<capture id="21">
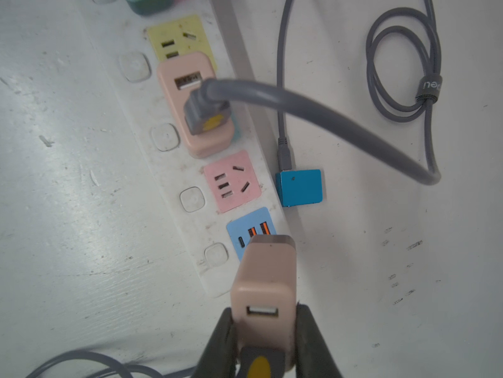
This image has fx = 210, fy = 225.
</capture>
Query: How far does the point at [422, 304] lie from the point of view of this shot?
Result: It's roughly 26.8 centimeters from the lens.
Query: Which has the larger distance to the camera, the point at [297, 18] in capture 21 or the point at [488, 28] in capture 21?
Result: The point at [488, 28] in capture 21 lies farther out.
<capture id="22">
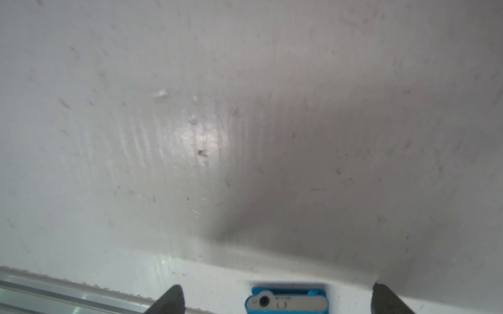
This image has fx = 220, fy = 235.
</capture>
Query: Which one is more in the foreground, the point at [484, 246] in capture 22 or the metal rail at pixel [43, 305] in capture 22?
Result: That's the point at [484, 246] in capture 22.
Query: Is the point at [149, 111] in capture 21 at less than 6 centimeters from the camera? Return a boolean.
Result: False
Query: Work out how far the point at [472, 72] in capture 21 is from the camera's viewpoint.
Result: I'd estimate 25.9 centimeters.
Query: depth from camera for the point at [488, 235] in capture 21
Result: About 28.7 centimeters from the camera.
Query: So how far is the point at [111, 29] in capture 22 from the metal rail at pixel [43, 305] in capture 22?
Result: Estimated: 18.4 centimeters.
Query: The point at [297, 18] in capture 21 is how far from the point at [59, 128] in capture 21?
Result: That's roughly 21.6 centimeters.
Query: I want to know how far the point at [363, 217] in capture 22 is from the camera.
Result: 8.0 centimeters, roughly.
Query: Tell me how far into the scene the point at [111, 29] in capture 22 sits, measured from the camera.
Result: Around 7.4 centimeters.
